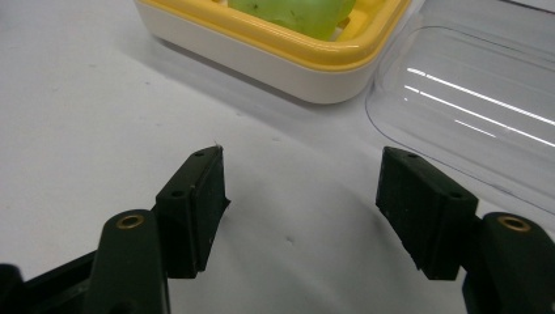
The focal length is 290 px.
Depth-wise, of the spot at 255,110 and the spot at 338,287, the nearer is the spot at 338,287.
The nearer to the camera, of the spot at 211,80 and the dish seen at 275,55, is the dish seen at 275,55.
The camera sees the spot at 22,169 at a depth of 12.1 cm.
